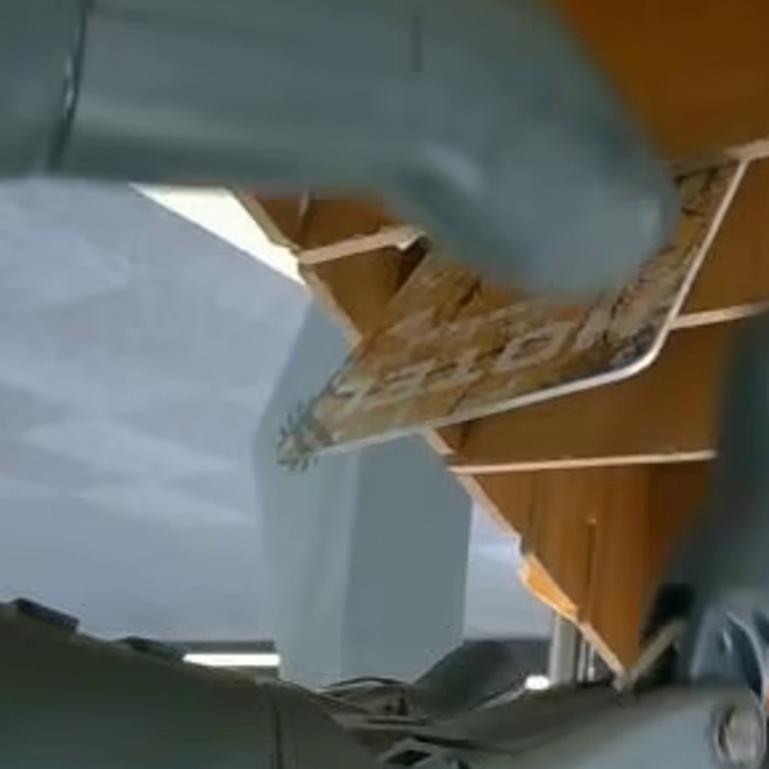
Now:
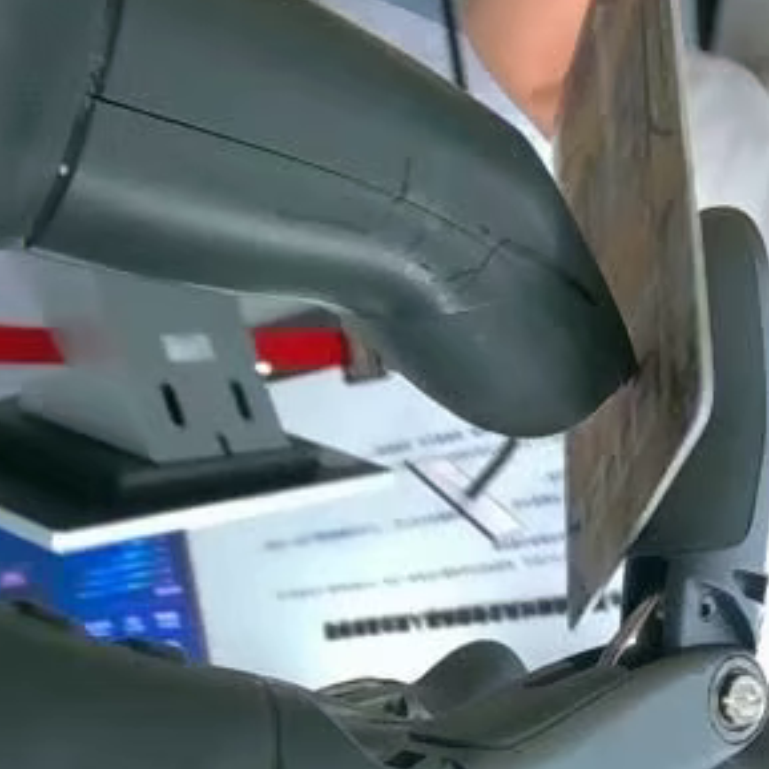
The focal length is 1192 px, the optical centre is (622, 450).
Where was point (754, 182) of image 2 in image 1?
out of view
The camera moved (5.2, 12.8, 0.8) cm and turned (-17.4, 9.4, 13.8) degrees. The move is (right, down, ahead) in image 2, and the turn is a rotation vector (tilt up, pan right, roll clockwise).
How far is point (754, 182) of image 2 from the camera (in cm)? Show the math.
Same point in image 1: out of view, so can't triangulate
Estimated depth ≈ 79.1 cm
